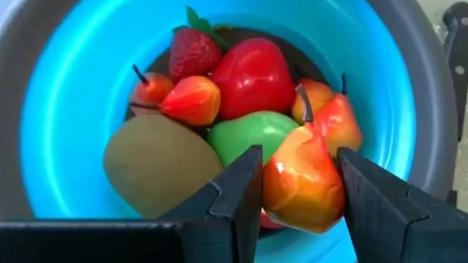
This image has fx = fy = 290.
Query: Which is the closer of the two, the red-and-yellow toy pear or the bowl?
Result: The red-and-yellow toy pear
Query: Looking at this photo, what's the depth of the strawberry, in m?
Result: About 0.177 meters
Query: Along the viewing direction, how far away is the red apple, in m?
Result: About 0.180 meters
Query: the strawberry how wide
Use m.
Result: About 0.031 meters
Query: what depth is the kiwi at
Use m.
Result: About 0.140 meters
